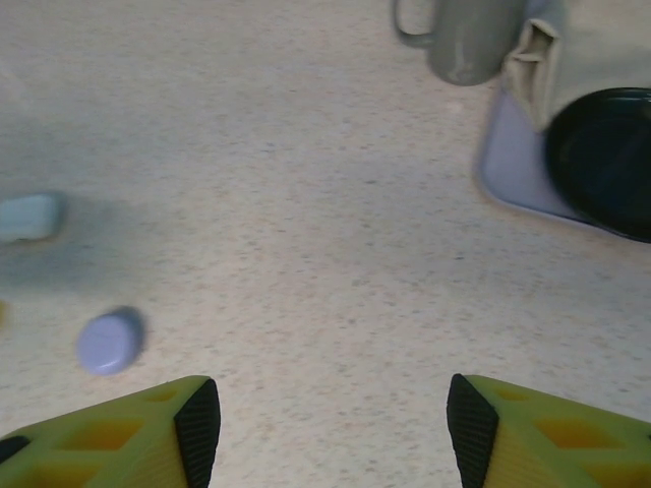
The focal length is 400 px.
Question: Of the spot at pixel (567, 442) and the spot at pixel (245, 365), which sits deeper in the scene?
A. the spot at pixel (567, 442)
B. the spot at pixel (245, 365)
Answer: B.

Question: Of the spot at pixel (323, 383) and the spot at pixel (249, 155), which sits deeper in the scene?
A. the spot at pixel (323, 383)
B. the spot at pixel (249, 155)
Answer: B.

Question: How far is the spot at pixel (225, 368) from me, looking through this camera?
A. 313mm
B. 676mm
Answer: A.

